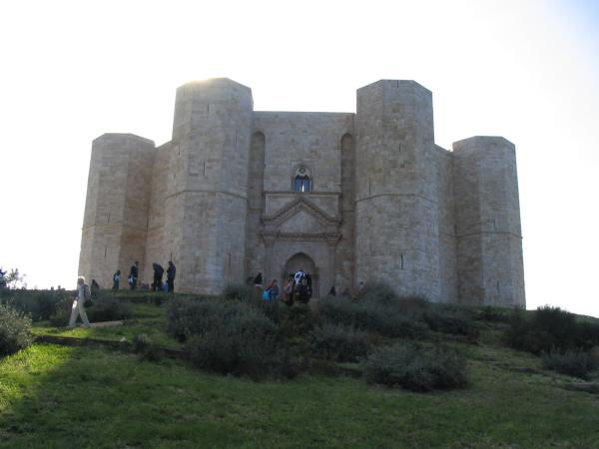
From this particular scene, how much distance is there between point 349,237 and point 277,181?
388cm

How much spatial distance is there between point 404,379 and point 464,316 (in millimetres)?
8613

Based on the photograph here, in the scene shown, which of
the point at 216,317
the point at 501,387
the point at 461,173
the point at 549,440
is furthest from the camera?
the point at 461,173

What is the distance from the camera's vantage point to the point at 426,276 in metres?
25.0

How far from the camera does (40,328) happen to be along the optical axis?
1288 cm

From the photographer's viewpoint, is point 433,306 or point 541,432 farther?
point 433,306

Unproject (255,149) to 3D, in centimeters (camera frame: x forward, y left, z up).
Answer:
(2794, 191, 324)

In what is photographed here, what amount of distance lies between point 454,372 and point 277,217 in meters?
16.4

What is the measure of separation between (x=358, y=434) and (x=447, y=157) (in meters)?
24.1

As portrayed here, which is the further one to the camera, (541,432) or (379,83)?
(379,83)

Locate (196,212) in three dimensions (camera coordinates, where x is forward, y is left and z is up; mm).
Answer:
(24938, 3965, 479)

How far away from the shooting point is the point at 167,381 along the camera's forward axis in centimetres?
930

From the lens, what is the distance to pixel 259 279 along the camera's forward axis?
72.4ft

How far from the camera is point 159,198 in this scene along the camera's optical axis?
29.3 metres

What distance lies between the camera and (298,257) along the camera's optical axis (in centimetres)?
2681

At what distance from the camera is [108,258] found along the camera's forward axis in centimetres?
2848

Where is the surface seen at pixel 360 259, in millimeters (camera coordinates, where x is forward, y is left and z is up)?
(25312, -2392, -1381)

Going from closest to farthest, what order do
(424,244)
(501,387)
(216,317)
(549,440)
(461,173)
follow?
(549,440) → (501,387) → (216,317) → (424,244) → (461,173)

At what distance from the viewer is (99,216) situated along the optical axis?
29047 millimetres

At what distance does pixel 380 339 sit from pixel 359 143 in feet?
43.8

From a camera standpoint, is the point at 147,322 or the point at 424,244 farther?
the point at 424,244

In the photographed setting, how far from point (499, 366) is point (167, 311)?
7211mm

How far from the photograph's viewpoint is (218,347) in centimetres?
1063
